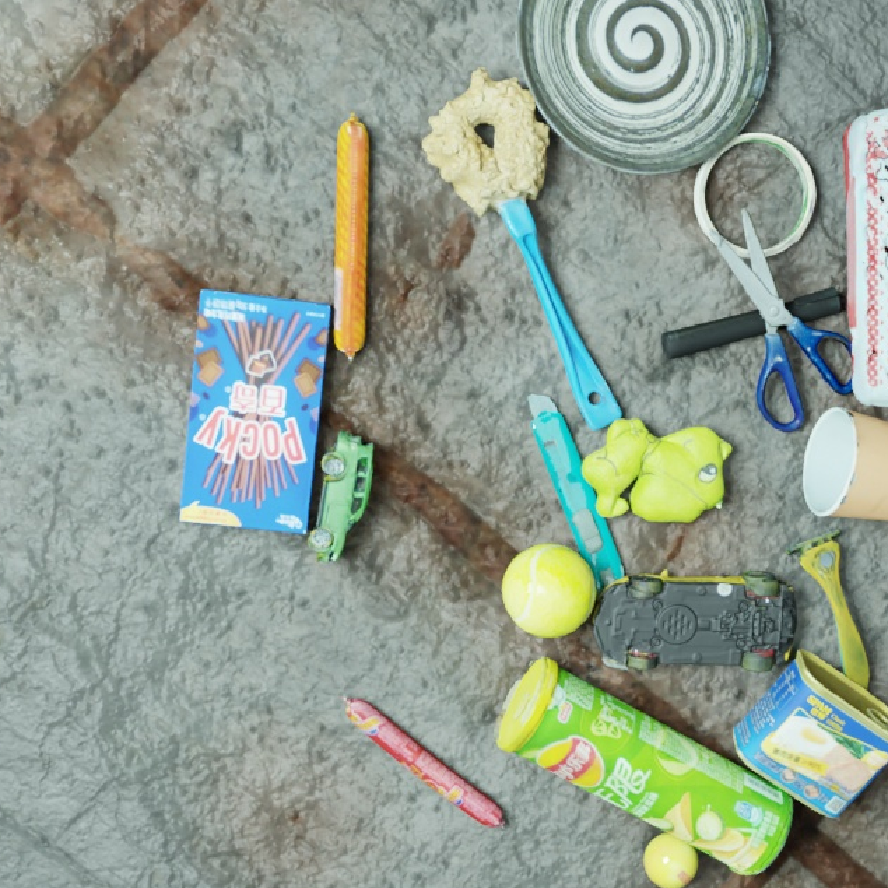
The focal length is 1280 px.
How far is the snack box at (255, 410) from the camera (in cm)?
86.4
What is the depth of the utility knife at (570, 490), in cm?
91.4
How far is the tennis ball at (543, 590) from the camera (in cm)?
89.4
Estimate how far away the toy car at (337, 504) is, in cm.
87.3
